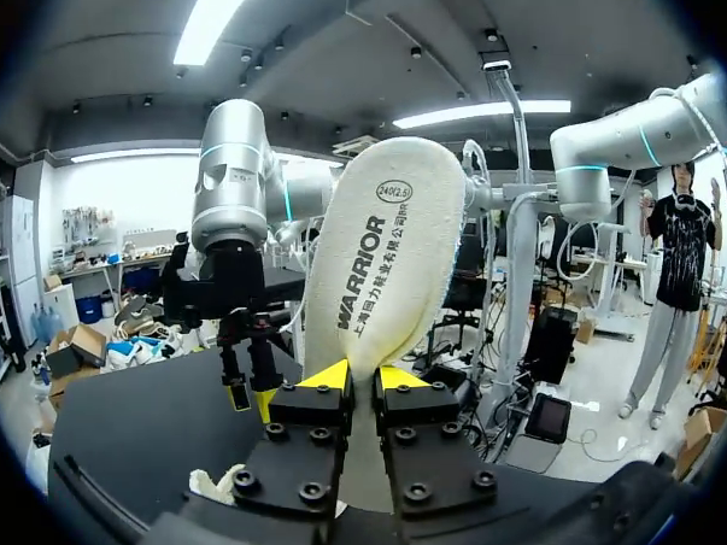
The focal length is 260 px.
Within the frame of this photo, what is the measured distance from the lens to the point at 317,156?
5240mm

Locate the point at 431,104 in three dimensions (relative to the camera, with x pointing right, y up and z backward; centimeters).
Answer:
(127.9, 320.0, -396.6)

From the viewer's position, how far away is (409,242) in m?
0.109

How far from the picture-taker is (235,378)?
0.856ft

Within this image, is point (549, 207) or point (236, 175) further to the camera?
point (549, 207)

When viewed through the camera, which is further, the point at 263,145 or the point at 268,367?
the point at 263,145

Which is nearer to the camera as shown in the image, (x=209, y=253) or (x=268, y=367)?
(x=268, y=367)

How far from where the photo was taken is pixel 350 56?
2.602 m

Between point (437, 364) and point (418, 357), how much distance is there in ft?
2.393

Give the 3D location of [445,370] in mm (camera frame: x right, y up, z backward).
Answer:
(424, -511, -1208)

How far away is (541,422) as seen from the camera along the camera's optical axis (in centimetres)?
70.9

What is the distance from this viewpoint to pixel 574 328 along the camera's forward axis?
3.309 ft

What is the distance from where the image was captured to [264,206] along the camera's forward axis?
287 millimetres

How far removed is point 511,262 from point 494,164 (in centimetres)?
504.6

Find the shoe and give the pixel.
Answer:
(203, 485)

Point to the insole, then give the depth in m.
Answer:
(393, 253), 0.111 m

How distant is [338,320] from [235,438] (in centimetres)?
38.5

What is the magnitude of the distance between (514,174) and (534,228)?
16.080 feet

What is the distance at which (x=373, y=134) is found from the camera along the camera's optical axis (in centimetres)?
499.0
